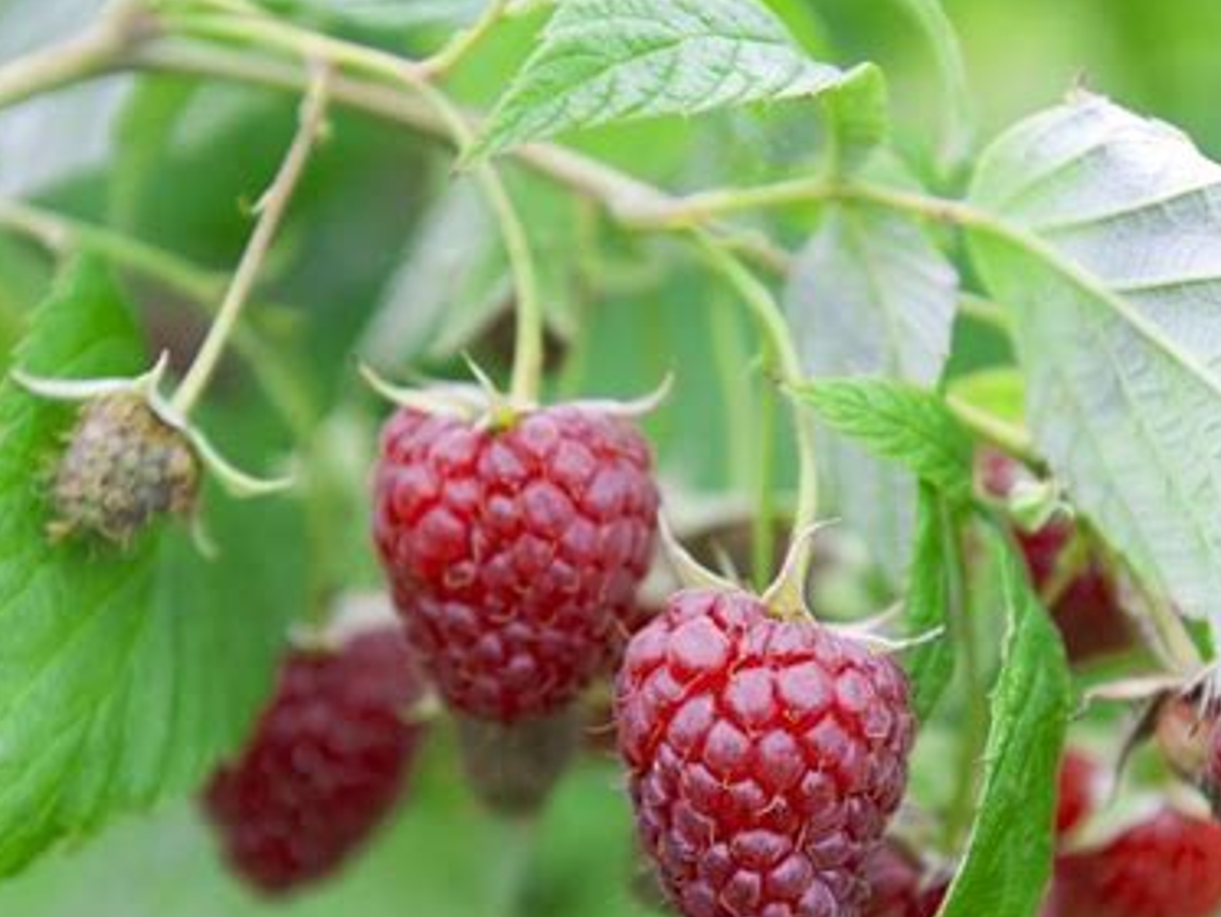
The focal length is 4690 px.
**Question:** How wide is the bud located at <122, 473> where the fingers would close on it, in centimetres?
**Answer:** 1.0

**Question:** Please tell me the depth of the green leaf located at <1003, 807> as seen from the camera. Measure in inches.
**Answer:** 12.1

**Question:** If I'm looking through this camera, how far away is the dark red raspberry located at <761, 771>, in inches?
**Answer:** 12.0

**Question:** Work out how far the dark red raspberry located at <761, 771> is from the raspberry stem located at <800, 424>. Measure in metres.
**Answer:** 0.032

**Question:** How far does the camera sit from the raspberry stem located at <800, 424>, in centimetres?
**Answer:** 32.6

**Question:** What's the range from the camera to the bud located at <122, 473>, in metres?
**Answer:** 0.320

